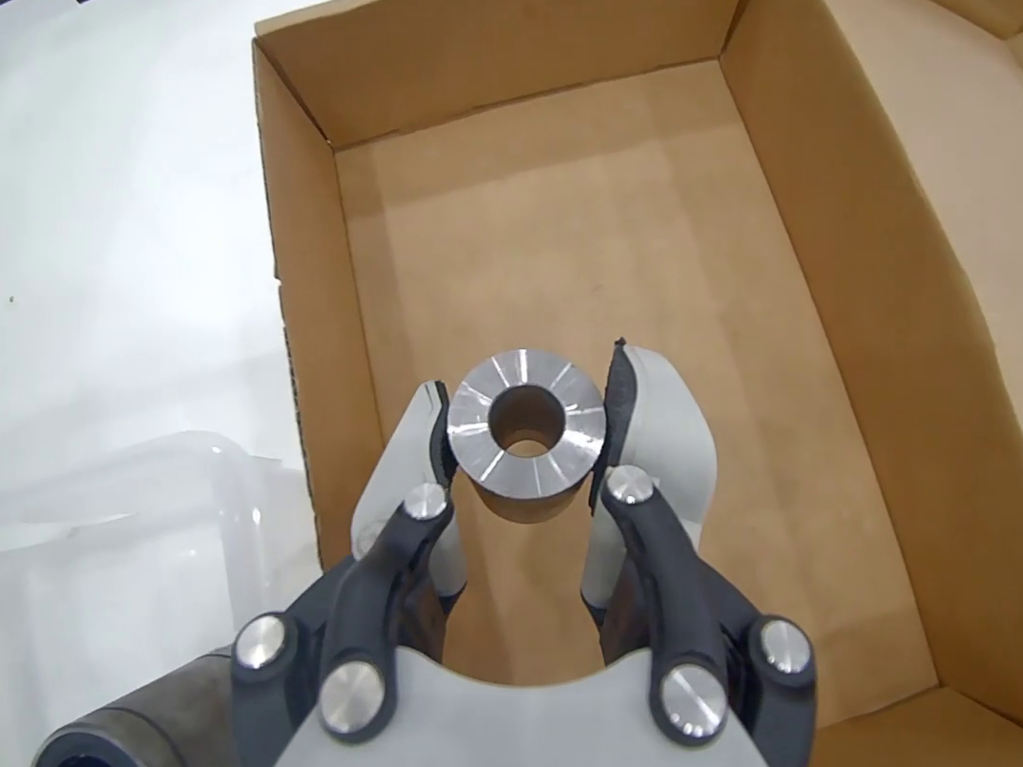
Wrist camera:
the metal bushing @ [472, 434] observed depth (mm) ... 108
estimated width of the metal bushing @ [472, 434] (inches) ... 1.5
